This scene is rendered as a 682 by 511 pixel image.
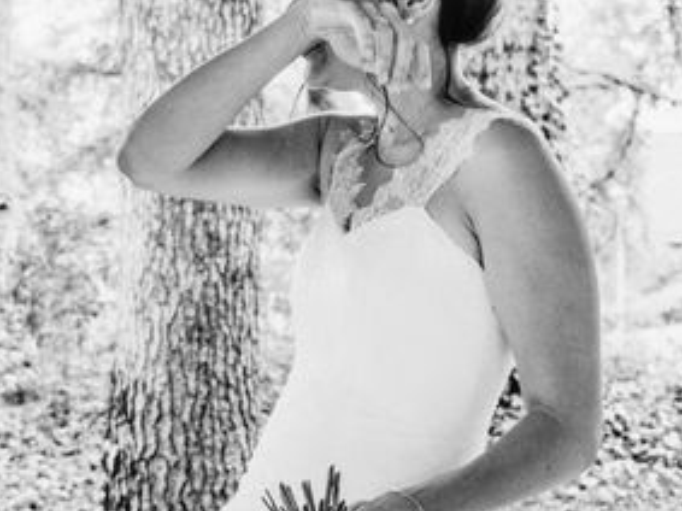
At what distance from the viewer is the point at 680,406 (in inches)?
377

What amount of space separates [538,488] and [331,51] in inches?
36.8

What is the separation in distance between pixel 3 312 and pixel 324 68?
7215mm

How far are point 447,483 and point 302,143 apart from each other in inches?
37.9

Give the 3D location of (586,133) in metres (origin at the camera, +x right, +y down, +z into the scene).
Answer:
(2.17, -1.07, 12.61)

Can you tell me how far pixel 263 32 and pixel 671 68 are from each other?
29.4ft

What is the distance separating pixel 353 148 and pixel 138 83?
3.53 m

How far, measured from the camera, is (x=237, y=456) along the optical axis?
6296 millimetres

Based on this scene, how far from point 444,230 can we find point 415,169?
0.45 ft

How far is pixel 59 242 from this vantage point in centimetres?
969

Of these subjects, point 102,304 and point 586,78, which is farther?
point 586,78

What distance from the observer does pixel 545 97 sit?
827cm

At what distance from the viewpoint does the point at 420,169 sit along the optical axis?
102 inches

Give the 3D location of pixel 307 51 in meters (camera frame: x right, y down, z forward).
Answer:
(-0.07, -0.39, 2.71)

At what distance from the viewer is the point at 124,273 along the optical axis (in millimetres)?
6332

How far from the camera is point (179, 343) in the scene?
20.4 ft

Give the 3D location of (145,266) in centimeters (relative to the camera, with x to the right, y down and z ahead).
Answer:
(-88, 5, 623)

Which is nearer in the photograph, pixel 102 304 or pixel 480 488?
pixel 480 488

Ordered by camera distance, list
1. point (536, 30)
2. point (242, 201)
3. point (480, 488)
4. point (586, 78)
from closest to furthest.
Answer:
point (480, 488) < point (242, 201) < point (536, 30) < point (586, 78)

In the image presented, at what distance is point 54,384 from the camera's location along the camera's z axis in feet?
31.4

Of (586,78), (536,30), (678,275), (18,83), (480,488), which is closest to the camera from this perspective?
(480,488)

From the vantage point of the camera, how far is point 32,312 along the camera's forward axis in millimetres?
9584
